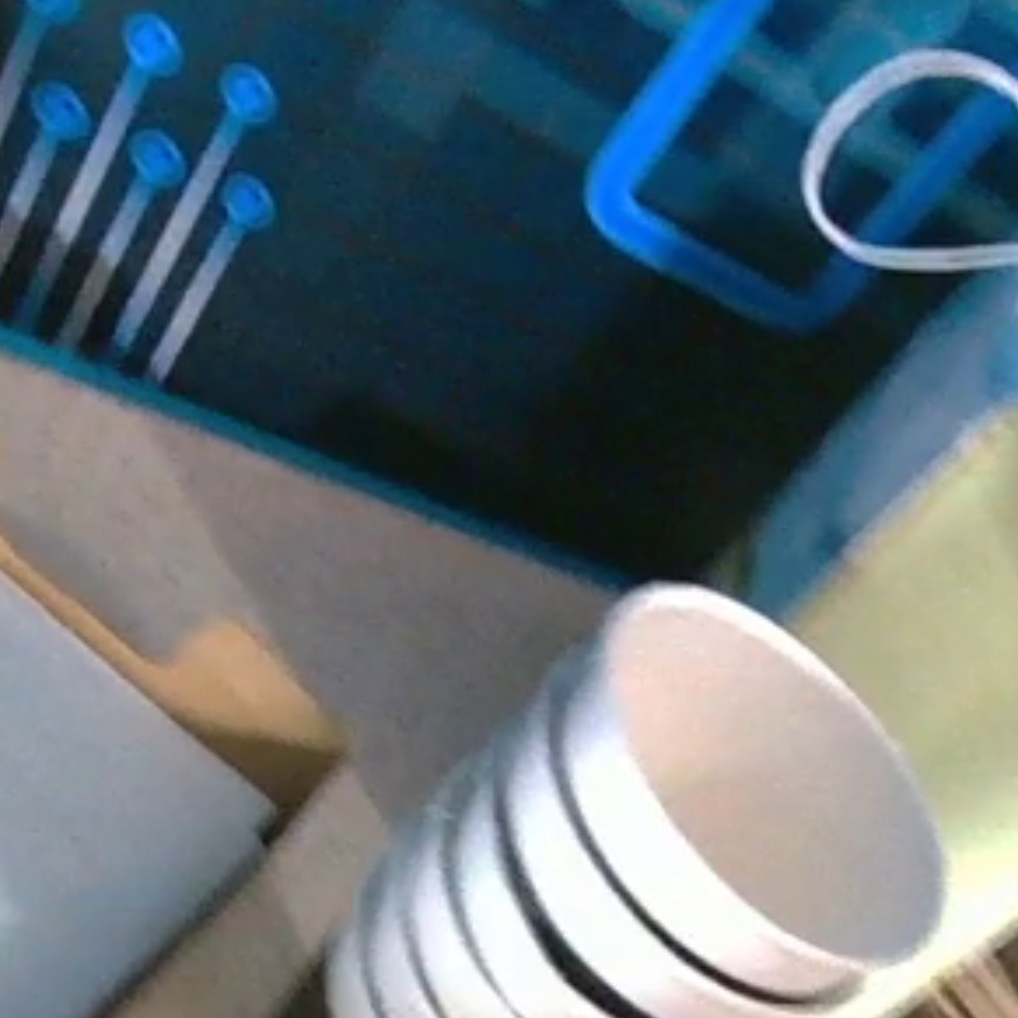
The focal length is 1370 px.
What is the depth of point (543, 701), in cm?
27.2
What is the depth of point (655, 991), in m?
0.247
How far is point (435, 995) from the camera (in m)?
0.267
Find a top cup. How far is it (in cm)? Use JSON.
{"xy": [746, 799], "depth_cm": 31.4}
